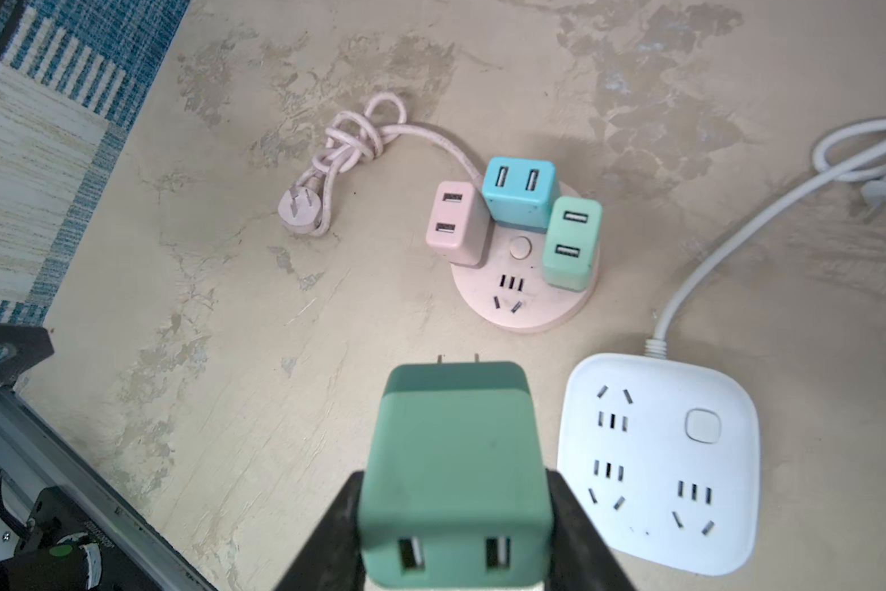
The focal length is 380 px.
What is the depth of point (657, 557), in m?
0.20
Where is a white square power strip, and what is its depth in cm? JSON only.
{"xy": [658, 434], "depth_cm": 20.9}
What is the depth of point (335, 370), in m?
0.32
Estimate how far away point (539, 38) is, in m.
0.32
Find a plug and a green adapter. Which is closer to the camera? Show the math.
Plug: at (518, 183), depth ≈ 21.8 cm
Green adapter: at (454, 502), depth ≈ 7.7 cm
Depths: 7.7 < 21.8
Closer to the camera: green adapter
